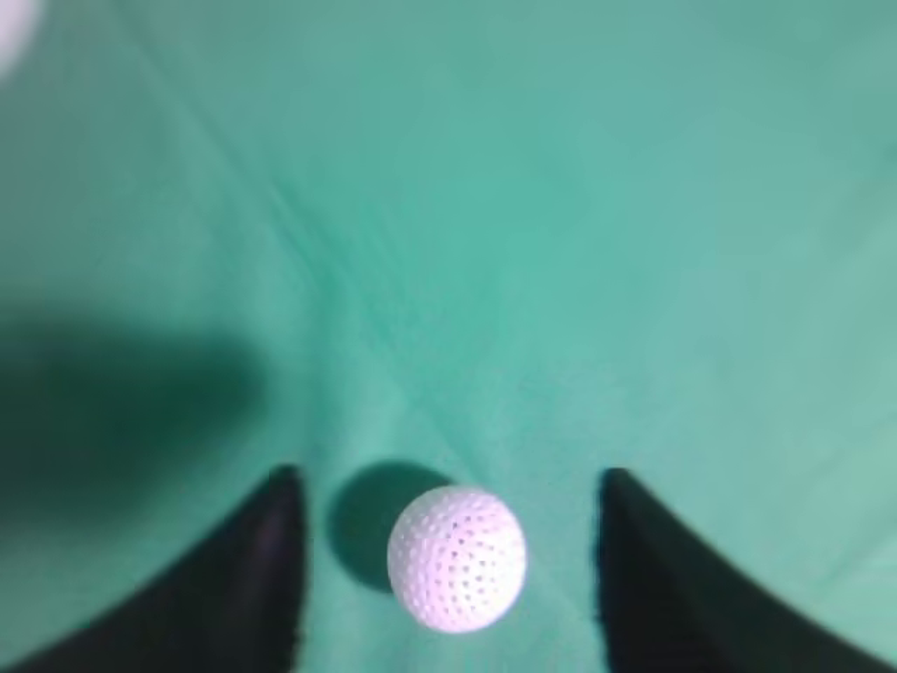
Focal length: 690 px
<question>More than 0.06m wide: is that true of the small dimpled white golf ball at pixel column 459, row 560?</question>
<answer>no</answer>
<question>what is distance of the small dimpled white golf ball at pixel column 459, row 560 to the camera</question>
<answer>208mm</answer>
